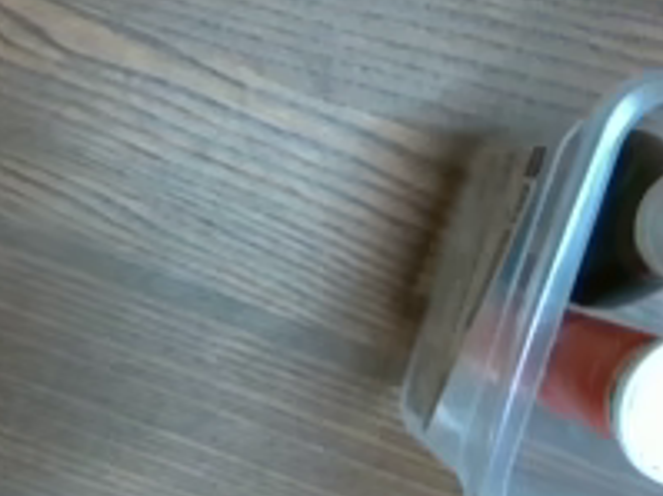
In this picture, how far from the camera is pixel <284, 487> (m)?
0.375 m

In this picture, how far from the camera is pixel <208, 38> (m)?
0.356 m

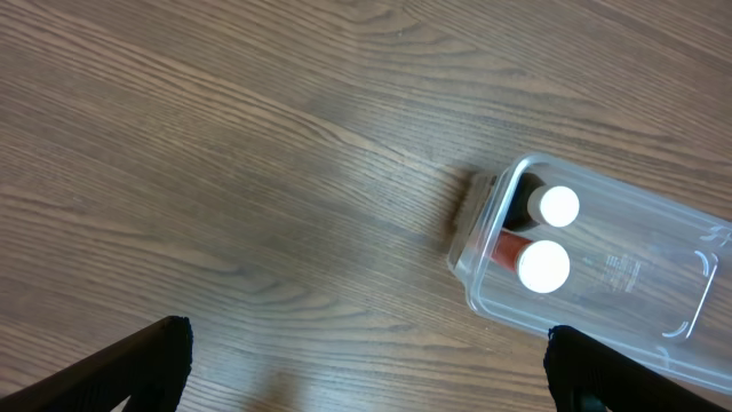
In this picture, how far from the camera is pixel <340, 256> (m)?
0.370 m

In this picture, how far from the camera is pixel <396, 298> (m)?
0.379 m

